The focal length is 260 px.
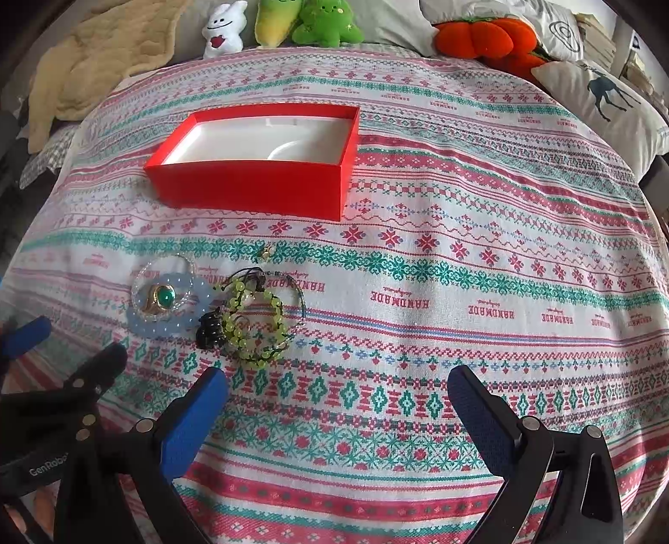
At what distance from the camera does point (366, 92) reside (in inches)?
12.40

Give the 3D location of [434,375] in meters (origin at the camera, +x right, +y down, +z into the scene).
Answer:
(0.063, 0.064, 0.147)

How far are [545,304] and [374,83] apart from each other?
1.194 ft

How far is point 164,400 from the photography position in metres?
0.128

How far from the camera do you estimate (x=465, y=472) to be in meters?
0.107

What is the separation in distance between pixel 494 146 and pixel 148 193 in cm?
42.1

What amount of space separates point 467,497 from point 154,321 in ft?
0.805

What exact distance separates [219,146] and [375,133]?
158mm

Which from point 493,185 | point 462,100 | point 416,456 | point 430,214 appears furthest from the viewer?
point 462,100

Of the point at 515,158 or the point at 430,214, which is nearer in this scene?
the point at 430,214

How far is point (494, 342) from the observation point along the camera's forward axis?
0.507 ft

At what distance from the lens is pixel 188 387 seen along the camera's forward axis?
0.136 meters

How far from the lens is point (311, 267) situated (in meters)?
0.182

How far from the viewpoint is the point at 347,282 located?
0.175 m

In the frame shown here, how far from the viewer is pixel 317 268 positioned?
18.1 centimetres

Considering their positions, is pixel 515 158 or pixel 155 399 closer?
pixel 155 399

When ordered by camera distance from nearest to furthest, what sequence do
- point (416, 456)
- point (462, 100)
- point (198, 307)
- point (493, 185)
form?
point (416, 456), point (198, 307), point (493, 185), point (462, 100)

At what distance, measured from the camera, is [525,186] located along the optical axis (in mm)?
234

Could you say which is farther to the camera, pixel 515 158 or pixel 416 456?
pixel 515 158

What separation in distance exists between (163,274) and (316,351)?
0.140 metres

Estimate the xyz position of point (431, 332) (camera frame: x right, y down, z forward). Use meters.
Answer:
(0.064, 0.039, 0.160)

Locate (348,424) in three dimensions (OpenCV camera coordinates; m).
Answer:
(0.008, 0.082, 0.126)
